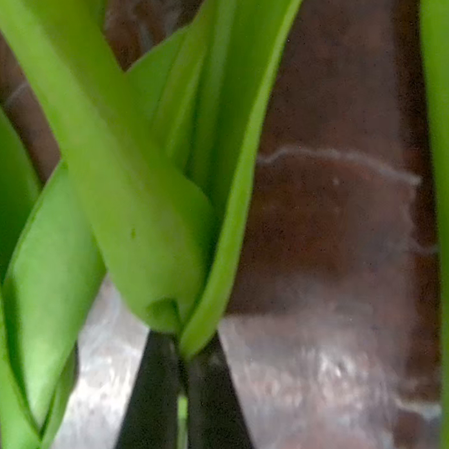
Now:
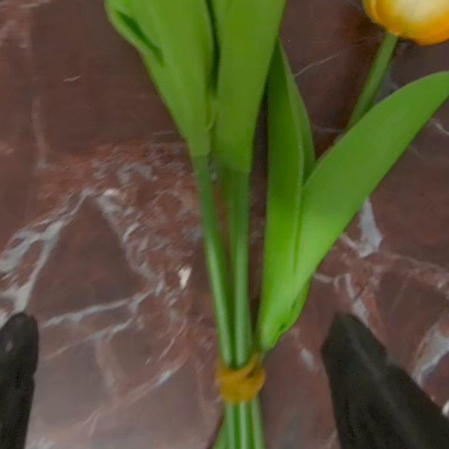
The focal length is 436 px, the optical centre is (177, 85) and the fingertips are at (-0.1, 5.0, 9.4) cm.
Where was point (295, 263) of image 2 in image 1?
[24, 403]
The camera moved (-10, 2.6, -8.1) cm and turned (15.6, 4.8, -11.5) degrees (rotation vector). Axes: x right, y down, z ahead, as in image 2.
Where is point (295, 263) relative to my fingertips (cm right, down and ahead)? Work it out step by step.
Match in image 1: (24, 403)
Lens distortion: small
Without the rotation = (24, 403) rotated by (-15.6, -4.8, 11.5) degrees = (-169, 600)
Shift in x = -169 - 295 = -464 px
Pixels from centre = -169 - 177 = -346 px
Depth = (focal length * move right - pixels from centre * move ahead) / shift = (436 * (-10) - (-346) * (-8.1)) / (-464) = (-4360 - 2802.6) / (-464) = -7162.6 / (-464) = 15.4 cm
Right of the camera ~ 4.2 cm
Down from the camera ~ 5.9 cm
From the fingertips = (right, down, depth) - fingertips = (4.2, 5.9, 15.4) - (-0.1, 5.0, 9.4) = (4.3, 0.9, 6.0) cm
Would the fingertips close on that exact spot? no
